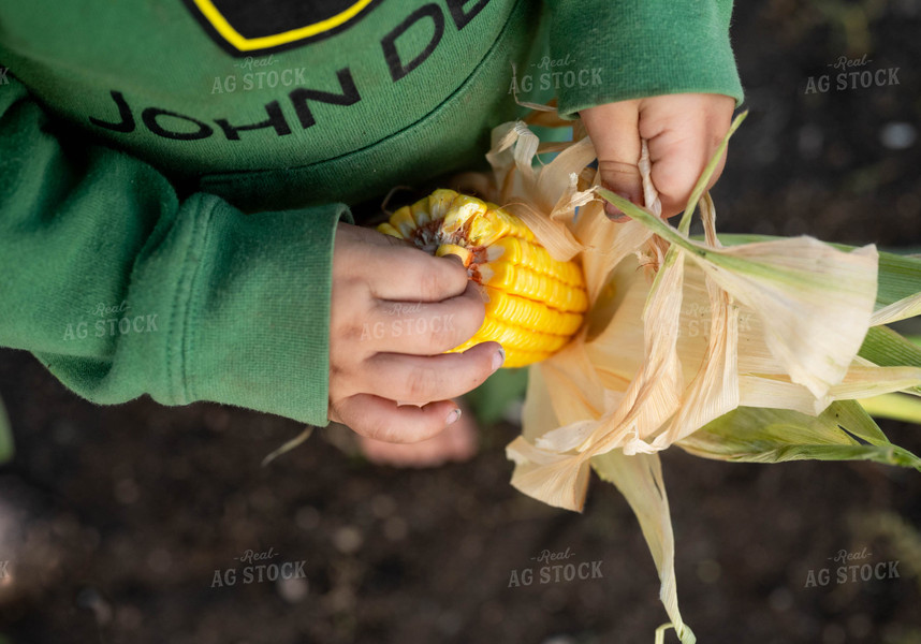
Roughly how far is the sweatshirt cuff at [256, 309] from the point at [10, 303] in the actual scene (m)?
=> 0.078 m.
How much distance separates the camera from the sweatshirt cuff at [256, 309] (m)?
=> 0.294 m.
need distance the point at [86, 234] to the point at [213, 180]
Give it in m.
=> 0.054 m.
